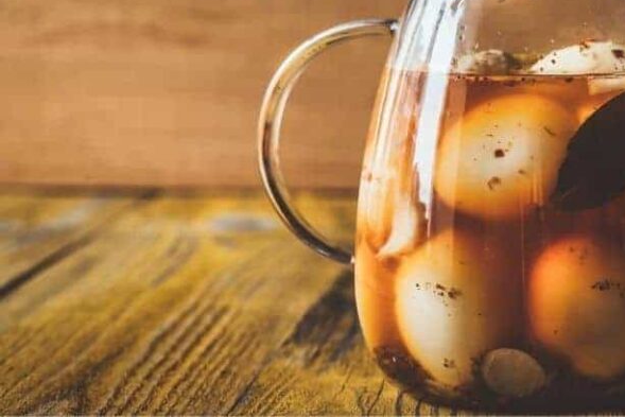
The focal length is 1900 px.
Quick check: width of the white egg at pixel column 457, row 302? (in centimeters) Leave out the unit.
4.7
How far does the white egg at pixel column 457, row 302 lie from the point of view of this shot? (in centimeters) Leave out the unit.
68.9
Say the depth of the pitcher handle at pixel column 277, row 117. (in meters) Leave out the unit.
0.771
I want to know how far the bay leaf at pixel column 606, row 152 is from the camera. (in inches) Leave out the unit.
26.8
